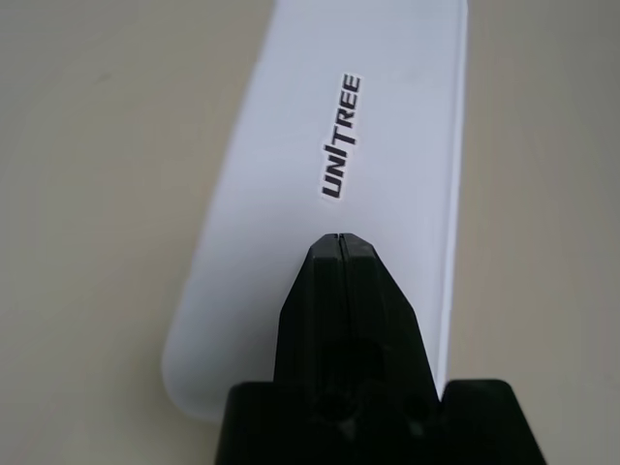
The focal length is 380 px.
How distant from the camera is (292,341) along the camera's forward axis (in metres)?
0.080

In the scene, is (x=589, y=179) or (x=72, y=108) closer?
(x=589, y=179)

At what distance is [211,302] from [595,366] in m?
0.131

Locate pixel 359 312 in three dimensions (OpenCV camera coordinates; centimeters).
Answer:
(1.1, 1.7, 8.1)

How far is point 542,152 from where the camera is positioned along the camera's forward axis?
16.1 cm

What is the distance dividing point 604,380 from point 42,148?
0.244 metres

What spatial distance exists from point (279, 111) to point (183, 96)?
5.8cm

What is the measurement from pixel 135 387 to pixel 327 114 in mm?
124

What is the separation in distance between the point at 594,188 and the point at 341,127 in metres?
0.105

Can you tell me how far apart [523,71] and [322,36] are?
0.314 feet

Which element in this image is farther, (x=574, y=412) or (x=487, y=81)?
(x=487, y=81)

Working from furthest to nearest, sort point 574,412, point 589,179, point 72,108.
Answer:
point 72,108 > point 589,179 > point 574,412

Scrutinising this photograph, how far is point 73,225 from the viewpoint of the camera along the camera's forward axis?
0.161 m

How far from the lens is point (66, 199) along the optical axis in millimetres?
166

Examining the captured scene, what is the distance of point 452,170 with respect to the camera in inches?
6.08

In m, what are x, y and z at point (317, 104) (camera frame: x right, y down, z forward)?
(0.003, -0.051, 0.154)

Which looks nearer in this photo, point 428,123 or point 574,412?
point 574,412

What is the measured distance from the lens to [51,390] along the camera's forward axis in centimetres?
13.5

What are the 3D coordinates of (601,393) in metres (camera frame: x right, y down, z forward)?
(0.096, 0.054, 0.124)

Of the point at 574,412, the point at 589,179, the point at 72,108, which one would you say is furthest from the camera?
the point at 72,108

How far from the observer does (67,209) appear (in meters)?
0.164

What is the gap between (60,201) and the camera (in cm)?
16.5

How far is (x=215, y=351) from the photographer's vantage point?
124mm
